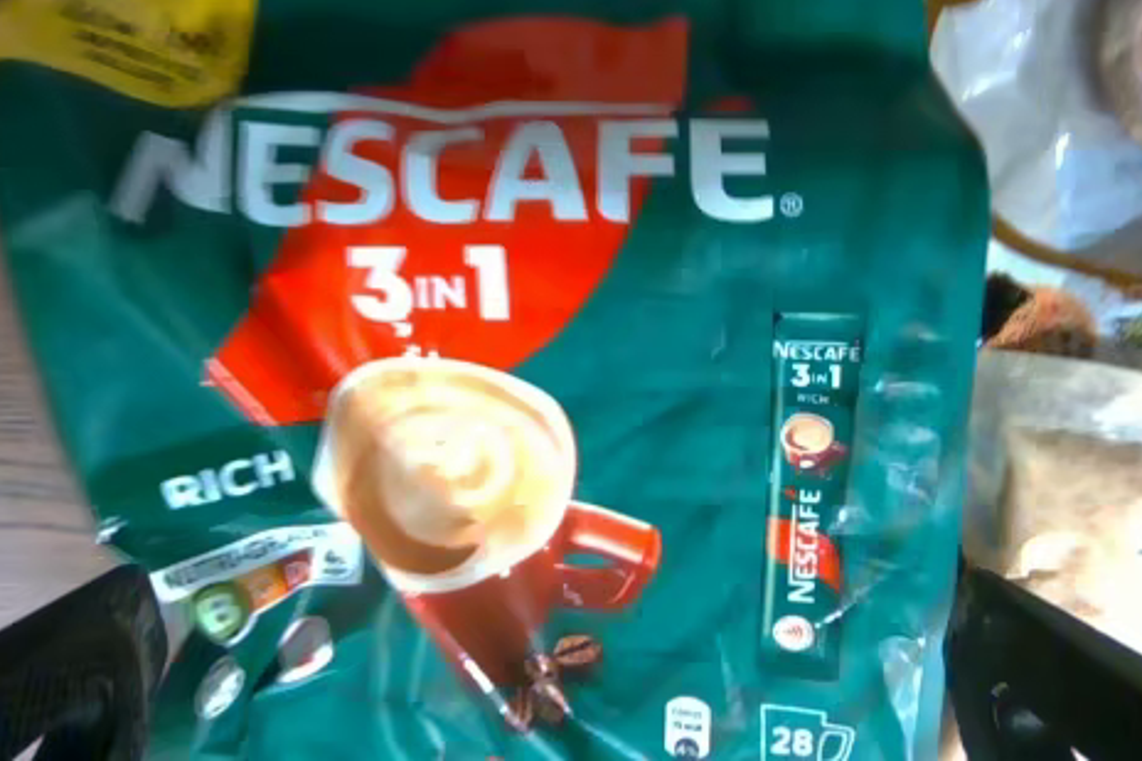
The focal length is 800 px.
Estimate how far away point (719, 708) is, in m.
0.166
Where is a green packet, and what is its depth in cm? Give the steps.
Location: (495, 230)
Endpoints: (35, 359), (977, 321)
Apparent span = √((977 - 35)² + (359 - 321)²) = 943 px
Actual span ≈ 17.8 cm
Distance from the camera = focal length · actual span / apparent span = 800 · 17.8 / 943 = 15.1 cm
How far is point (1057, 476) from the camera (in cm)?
20.0
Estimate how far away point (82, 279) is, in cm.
15.0
